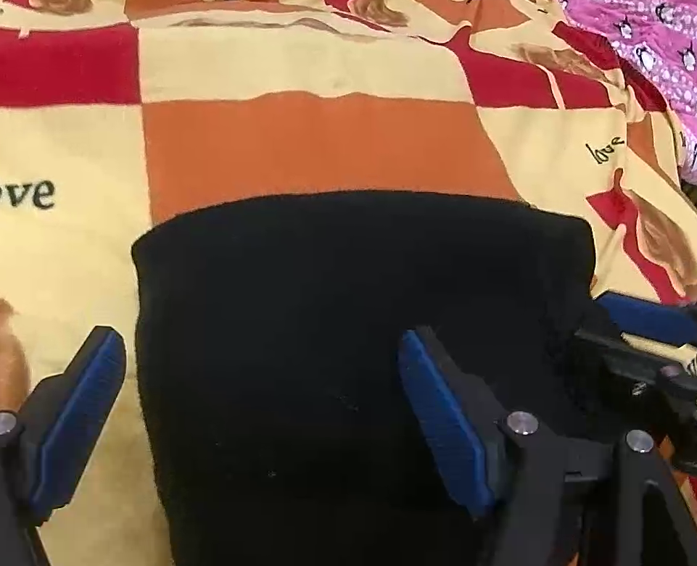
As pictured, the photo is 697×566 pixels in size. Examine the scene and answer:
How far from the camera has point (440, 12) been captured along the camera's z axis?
26.09 inches

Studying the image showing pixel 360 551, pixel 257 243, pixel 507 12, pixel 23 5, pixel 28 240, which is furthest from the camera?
pixel 507 12

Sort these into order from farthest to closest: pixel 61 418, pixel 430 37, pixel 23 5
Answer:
pixel 430 37, pixel 23 5, pixel 61 418

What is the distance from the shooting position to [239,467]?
11.0 cm

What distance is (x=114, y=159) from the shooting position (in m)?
0.200

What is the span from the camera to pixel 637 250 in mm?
313

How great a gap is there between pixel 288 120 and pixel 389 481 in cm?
19.6

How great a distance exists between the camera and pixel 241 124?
22.8 centimetres

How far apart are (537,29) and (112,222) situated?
2.492ft

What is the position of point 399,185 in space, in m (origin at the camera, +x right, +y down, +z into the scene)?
(0.030, -0.054, 0.249)

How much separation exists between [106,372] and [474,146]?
279mm

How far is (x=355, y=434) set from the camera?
0.385 ft

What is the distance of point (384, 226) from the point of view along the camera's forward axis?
14.7cm

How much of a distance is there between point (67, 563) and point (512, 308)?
0.176 m

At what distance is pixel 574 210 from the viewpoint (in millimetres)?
315

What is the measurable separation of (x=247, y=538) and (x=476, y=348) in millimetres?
91

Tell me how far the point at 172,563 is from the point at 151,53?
10.01 inches

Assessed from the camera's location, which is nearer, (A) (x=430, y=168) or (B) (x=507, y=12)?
(A) (x=430, y=168)

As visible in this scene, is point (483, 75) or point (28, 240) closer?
point (28, 240)

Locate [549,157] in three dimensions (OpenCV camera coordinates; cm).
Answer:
(17.7, -9.9, 34.7)

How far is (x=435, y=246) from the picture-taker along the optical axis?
0.496 feet

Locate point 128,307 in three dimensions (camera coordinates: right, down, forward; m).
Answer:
(-0.089, 0.012, 0.169)

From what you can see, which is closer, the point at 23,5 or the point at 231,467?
the point at 231,467
